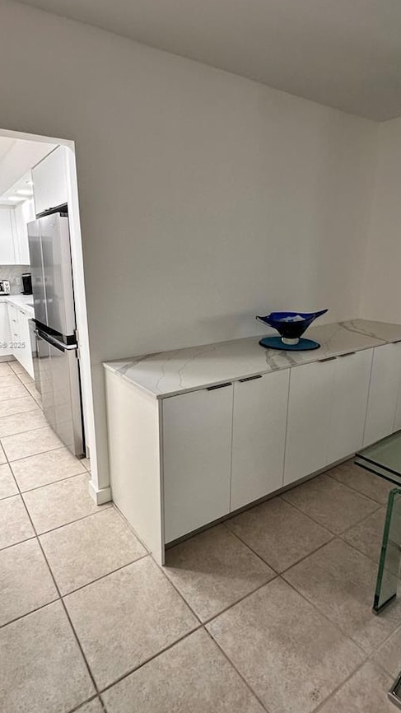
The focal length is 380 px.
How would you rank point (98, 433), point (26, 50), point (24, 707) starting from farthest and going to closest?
point (98, 433) → point (26, 50) → point (24, 707)

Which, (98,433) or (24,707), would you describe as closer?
(24,707)

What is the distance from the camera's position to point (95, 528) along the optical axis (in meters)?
2.12

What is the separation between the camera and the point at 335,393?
246 cm

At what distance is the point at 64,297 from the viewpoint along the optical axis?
7.80 ft

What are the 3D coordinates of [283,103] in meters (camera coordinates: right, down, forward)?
(0.55, -1.69, 2.52)

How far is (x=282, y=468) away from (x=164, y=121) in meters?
2.08

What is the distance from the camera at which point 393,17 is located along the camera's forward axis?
173cm

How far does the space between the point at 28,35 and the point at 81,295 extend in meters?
1.16

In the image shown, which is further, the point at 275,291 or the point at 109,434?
the point at 275,291

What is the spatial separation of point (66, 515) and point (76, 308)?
123 centimetres

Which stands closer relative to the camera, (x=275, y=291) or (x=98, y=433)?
(x=98, y=433)

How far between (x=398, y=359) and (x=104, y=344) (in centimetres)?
215

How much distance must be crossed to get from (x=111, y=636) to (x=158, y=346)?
1418mm

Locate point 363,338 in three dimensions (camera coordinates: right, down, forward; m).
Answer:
(1.18, -0.13, 2.82)

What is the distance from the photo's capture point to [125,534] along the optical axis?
209 centimetres

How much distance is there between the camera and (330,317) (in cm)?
333

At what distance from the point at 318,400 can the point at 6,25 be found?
2405mm

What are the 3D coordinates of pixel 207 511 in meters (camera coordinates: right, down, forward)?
(0.03, 0.80, 2.00)

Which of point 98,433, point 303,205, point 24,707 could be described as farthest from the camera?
point 303,205

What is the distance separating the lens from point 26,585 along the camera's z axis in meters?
1.75

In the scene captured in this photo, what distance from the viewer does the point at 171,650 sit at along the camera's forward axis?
150cm

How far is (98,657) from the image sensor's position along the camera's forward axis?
1465 mm
